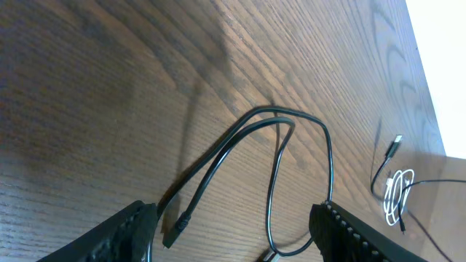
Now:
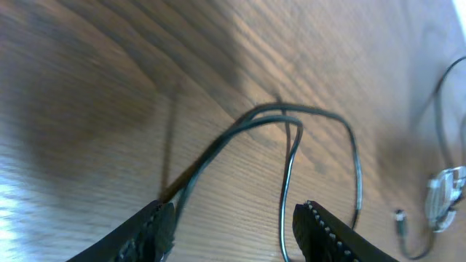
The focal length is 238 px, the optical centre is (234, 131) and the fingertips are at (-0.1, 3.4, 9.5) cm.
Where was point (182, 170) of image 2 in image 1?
[193, 159]
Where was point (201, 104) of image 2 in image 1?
[211, 103]
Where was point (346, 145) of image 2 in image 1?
[323, 145]
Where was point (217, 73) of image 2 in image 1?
[225, 77]
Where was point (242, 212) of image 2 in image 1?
[238, 199]
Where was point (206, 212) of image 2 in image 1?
[209, 197]
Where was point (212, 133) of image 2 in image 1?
[218, 129]
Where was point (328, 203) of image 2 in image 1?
[307, 195]
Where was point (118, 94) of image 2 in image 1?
[146, 91]
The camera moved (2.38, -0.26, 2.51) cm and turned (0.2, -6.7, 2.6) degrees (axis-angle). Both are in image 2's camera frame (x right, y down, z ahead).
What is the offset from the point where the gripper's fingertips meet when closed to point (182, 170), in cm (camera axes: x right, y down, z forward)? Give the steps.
Same point in image 1: (193, 159)
Lens distortion: small
Corrected for the turn = (193, 159) rotated by (-0.2, 6.7, -2.6) degrees = (223, 161)
Disparity in x = 223 - 182 = 41 px
Pixels from centre = 223 - 234 = -11 px
Depth = (focal length · move right - pixels from centre · move ahead) / disparity = (238 · 2.38 - (-11) · 2.51) / 41 = (566.44 - (-27.61)) / 41 = 594.05 / 41 = 14.5 cm
Right of the camera = (x - centre x) · depth / focal length = (182 - 234) · 14.5 / 238 = -3.2 cm
Down from the camera = (y - centre y) · depth / focal length = (170 - 131) · 14.5 / 238 = 2.4 cm
Offset = (right, down, depth) - fingertips = (-3.2, 2.4, 14.5) - (-0.1, 3.4, 9.5) = (-3.1, -1.0, 5.0) cm
Between the fingers? no
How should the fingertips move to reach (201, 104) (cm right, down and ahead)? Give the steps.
Same point in image 1: (211, 103)
Lens distortion: small
Corrected for the turn = (211, 103) rotated by (-0.2, 6.7, -2.6) degrees = (238, 104)
Disparity in x = 238 - 201 = 37 px
Pixels from centre = 238 - 234 = 4 px
Depth = (focal length · move right - pixels from centre · move ahead) / disparity = (238 · 2.38 - 4 · 2.51) / 37 = (566.44 - 10.04) / 37 = 556.4 / 37 = 15.0 cm
Right of the camera = (x - centre x) · depth / focal length = (201 - 234) · 15.0 / 238 = -2.1 cm
Down from the camera = (y - centre y) · depth / focal length = (104 - 131) · 15.0 / 238 = -1.7 cm
Offset = (right, down, depth) - fingertips = (-2.1, -1.7, 15.0) - (-0.1, 3.4, 9.5) = (-2.0, -5.1, 5.5) cm
Between the fingers? no
